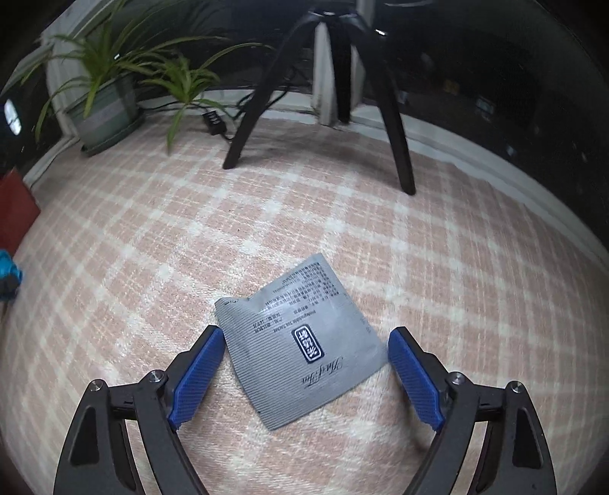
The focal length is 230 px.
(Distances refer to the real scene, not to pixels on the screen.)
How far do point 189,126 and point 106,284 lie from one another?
0.828 ft

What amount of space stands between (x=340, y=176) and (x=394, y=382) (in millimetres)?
166

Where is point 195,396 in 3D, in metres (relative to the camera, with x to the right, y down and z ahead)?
(-0.043, 0.051, 0.073)

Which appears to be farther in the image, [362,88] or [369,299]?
[362,88]

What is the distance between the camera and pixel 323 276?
13.0 cm

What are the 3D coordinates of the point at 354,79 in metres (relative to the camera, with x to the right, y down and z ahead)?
(0.060, -0.227, 0.220)

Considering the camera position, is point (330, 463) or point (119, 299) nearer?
point (330, 463)

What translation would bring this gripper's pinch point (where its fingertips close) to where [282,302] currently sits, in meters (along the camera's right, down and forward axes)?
(-0.013, -0.017, -0.008)

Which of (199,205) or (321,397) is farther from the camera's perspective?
(199,205)

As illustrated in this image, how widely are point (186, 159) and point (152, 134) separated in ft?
0.481

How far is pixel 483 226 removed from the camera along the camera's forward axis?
0.174 m

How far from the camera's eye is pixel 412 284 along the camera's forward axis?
13.9 centimetres

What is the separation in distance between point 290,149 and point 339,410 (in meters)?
0.226

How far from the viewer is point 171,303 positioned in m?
0.125

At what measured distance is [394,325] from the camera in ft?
0.406

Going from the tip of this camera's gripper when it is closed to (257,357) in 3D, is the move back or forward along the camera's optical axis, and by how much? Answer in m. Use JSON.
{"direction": "back", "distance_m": 0.022}

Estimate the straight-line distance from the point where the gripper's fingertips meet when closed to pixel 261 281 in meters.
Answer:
0.038

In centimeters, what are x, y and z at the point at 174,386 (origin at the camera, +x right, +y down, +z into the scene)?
(-4.6, 4.3, 6.5)

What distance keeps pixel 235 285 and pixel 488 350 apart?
0.170 metres

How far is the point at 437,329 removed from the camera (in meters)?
0.122

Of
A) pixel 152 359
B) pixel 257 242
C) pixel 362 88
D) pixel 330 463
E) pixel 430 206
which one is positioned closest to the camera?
pixel 330 463

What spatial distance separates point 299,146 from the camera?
223 millimetres

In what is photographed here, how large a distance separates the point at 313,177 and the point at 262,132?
0.358ft

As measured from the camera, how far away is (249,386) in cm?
10.0

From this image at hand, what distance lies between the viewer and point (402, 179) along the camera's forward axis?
0.596 ft

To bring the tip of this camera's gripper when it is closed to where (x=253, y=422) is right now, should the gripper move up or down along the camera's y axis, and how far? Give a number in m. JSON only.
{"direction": "down", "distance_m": 0.040}

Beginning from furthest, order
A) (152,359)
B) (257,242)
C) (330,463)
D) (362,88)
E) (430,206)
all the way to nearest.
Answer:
(362,88), (430,206), (257,242), (152,359), (330,463)
